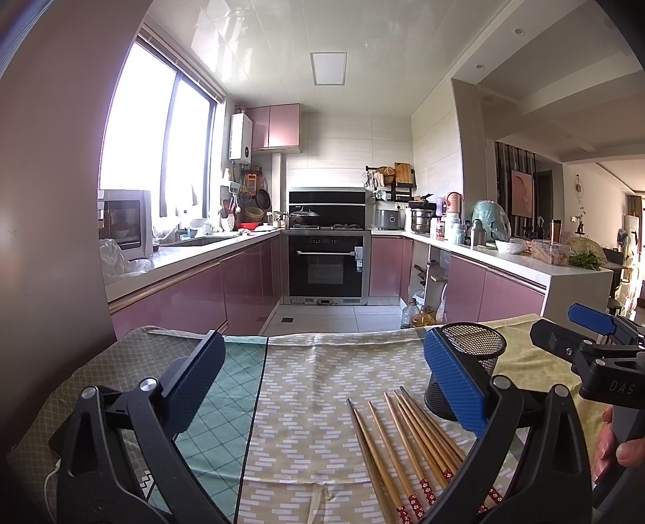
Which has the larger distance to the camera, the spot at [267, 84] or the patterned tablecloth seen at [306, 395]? spot at [267, 84]
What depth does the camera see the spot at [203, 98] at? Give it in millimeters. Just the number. 1801
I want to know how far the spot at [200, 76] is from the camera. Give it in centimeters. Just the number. 148
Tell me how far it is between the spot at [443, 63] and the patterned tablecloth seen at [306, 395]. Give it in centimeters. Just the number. 232
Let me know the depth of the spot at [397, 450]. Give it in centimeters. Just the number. 19
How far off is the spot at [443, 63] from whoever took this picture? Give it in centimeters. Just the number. 137
